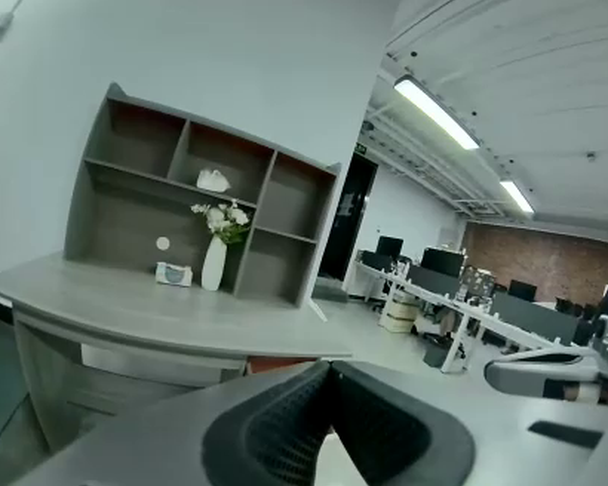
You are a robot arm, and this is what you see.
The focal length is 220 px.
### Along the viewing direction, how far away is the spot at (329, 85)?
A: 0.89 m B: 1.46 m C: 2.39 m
A

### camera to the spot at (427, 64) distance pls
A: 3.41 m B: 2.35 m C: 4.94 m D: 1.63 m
D

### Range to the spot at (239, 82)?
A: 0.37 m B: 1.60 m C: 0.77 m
C

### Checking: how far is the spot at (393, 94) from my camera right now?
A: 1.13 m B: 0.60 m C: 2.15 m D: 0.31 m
C

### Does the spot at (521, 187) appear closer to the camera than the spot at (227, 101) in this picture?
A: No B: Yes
A

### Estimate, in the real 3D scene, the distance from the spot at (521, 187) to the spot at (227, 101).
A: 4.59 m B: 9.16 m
A

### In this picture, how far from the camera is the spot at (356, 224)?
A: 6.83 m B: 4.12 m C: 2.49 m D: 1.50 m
B

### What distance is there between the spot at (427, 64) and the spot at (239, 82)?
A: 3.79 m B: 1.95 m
B

